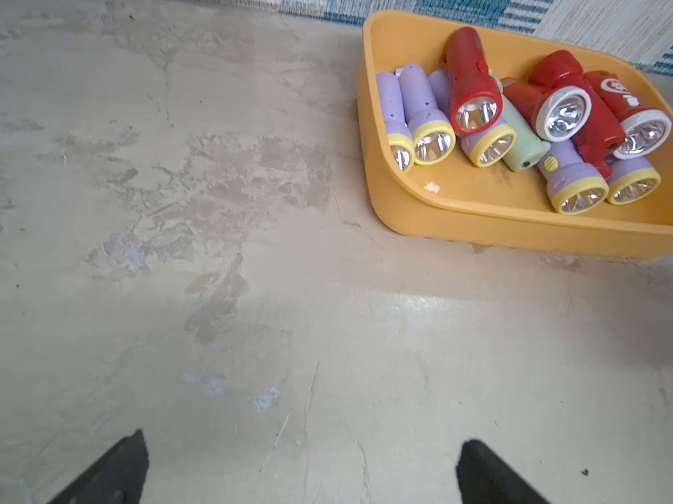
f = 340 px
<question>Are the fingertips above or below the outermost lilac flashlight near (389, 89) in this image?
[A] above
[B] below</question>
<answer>B</answer>
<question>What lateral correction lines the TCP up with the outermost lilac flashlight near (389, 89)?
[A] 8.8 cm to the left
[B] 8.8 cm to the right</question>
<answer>B</answer>
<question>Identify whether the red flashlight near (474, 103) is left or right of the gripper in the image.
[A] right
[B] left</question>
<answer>A</answer>
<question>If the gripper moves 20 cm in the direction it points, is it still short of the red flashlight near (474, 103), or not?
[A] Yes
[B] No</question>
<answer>A</answer>
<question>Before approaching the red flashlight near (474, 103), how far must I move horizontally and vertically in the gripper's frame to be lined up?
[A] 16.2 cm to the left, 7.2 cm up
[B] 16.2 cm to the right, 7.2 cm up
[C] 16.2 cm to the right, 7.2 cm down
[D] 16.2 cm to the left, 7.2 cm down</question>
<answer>B</answer>
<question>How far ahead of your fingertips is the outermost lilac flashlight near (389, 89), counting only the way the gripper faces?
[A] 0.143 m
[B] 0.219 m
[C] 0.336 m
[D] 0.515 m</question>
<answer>C</answer>
